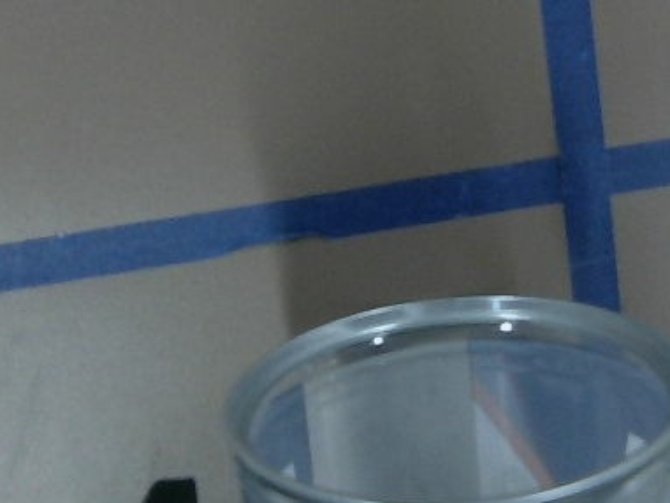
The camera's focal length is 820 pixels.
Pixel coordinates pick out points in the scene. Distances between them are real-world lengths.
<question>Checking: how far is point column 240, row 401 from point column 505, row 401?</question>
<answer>~5.7 cm.</answer>
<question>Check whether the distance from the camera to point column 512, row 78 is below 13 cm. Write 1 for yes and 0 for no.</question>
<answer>0</answer>
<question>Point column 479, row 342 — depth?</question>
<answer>~17.6 cm.</answer>
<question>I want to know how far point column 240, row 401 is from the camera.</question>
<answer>~17.7 cm.</answer>
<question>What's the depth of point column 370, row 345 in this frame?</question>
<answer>~17.7 cm.</answer>
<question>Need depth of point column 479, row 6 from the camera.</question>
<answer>~15.8 cm.</answer>
